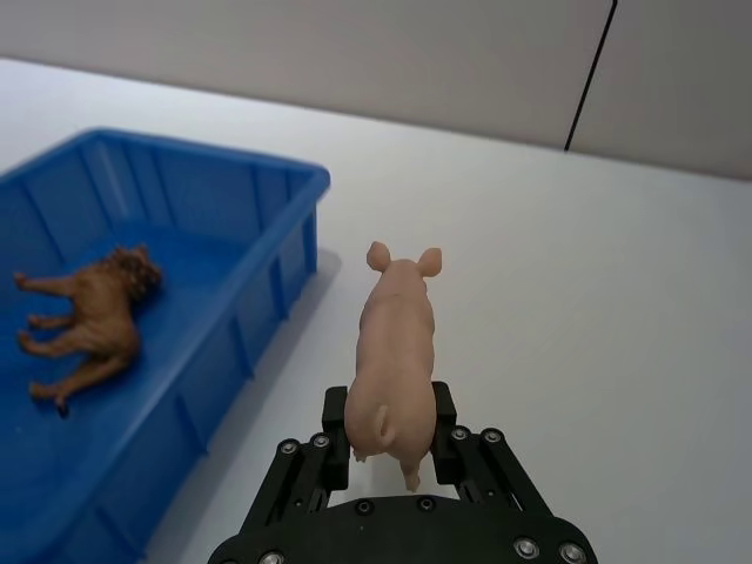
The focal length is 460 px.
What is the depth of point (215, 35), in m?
0.524
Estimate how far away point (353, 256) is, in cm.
34.3
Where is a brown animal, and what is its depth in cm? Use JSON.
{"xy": [102, 290], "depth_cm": 25.6}
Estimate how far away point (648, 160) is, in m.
0.480
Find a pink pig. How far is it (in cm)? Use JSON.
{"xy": [390, 408], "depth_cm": 14.9}
